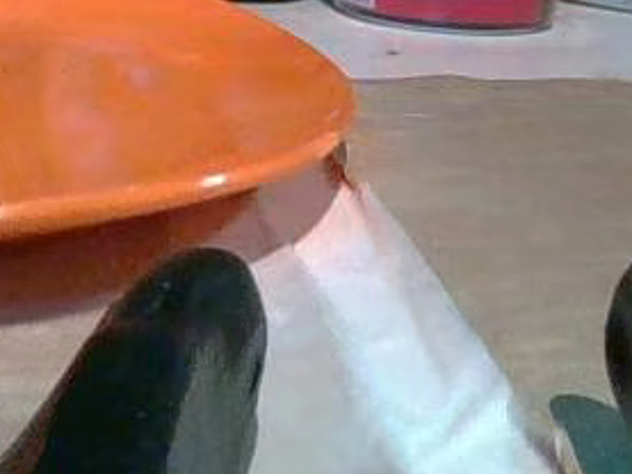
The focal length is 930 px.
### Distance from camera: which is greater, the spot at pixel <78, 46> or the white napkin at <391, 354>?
the spot at pixel <78, 46>

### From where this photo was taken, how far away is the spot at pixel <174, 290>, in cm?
9.0 centimeters.

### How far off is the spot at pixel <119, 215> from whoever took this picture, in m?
The spot at pixel <119, 215> sits about 0.130 meters away.

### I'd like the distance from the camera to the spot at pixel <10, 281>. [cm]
That's 14.6 centimeters.

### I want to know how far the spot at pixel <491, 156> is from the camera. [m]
Maybe 0.220 meters.

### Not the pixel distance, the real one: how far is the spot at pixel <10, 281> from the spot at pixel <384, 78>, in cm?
The distance is about 16.7 centimeters.

